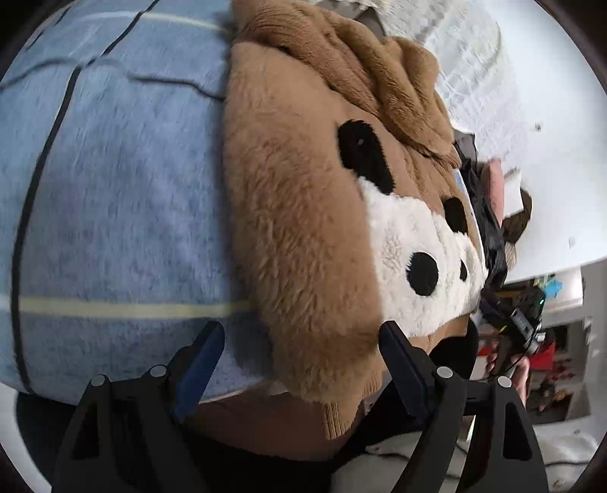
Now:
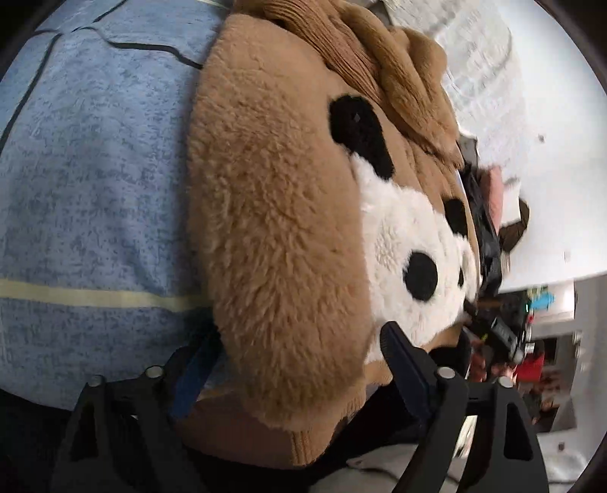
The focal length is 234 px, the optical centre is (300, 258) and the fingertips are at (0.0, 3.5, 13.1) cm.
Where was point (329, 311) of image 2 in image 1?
[351, 305]
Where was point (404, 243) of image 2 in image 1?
[406, 247]
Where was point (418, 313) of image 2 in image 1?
[421, 307]
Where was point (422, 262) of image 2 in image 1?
[423, 261]
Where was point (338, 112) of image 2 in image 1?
[345, 138]
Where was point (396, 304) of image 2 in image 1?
[401, 299]
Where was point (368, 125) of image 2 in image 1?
[370, 147]
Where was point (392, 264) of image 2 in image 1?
[396, 266]
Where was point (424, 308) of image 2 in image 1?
[427, 302]
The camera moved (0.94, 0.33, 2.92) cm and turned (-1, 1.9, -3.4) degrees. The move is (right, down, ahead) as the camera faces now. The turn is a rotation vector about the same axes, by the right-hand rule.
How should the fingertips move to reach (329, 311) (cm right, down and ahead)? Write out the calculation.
Match in image 1: (351, 305)
Lens distortion: too large to triangulate
Depth by eye ≈ 9.5 cm
Right of the camera = (x − centre x) × depth ÷ focal length = (329 − 300) × 9.5 ÷ 234 = 1.2 cm
Down from the camera = (y − centre y) × depth ÷ focal length = (311 − 258) × 9.5 ÷ 234 = 2.2 cm
Offset = (right, down, depth) − fingertips = (1.2, 2.2, 9.5) − (0.0, 3.5, 13.1) = (1.2, -1.3, -3.6) cm
Would closing now pinch that exact spot? no
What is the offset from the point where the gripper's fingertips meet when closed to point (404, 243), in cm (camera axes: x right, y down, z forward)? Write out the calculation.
Match in image 1: (406, 247)
Lens distortion: small
Corrected for the turn = (406, 247) rotated by (1, -1.9, 3.4) degrees = (397, 249)
Parallax in x = 397 − 404 = -7 px, too small to triangulate
Depth by eye ≈ 15.3 cm
Right of the camera ≈ 7.3 cm
Down from the camera ≈ -1.0 cm
Offset = (right, down, depth) − fingertips = (7.3, -1.0, 15.3) − (0.0, 3.5, 13.1) = (7.3, -4.5, 2.2) cm
Would closing now pinch that exact spot? no
